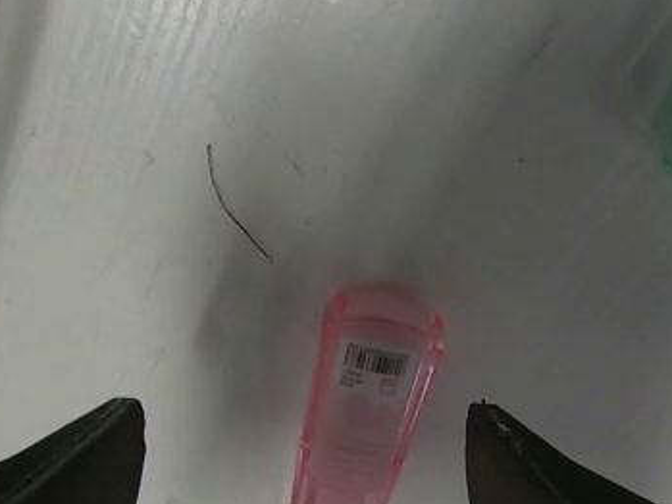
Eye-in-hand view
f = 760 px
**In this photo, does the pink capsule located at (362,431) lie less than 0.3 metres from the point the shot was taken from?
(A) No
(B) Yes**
(B)

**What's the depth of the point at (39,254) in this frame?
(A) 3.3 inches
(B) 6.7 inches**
(B)

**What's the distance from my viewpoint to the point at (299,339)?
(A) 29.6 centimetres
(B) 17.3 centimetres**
(B)

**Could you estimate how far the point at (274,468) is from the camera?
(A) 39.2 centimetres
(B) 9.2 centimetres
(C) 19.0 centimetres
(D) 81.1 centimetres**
(C)

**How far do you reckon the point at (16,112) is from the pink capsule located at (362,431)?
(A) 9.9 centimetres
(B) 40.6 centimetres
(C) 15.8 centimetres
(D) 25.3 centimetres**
(A)

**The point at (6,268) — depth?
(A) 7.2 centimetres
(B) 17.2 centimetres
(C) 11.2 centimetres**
(B)

